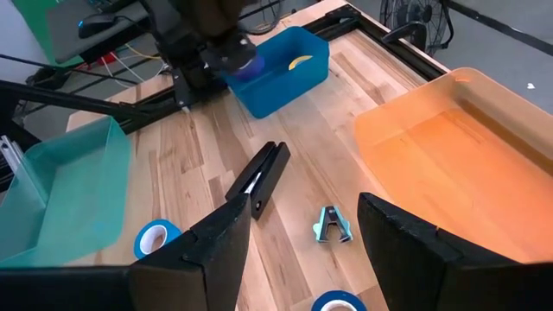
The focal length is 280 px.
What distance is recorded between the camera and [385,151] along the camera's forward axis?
41.2cm

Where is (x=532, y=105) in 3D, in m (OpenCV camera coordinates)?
(0.292, -0.058, 0.322)

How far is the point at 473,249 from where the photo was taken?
64mm

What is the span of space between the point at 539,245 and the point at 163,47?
59.9 cm

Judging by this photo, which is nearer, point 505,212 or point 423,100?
point 505,212

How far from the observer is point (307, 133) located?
18.66 inches

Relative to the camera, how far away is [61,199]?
53.2 centimetres

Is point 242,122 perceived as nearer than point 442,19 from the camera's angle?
Yes

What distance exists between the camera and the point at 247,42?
0.374m

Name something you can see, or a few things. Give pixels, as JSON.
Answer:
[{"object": "blue bin", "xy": [281, 70]}]

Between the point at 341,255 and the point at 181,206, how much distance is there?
26.2cm

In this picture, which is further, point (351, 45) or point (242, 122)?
point (351, 45)

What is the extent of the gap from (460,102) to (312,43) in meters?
0.277

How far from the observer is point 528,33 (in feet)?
5.277

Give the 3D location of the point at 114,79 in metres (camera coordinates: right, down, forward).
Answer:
(-1.530, -0.696, 2.540)

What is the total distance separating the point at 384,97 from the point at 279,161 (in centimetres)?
21.7

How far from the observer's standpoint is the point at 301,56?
0.585 m

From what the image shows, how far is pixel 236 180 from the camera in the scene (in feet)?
1.366
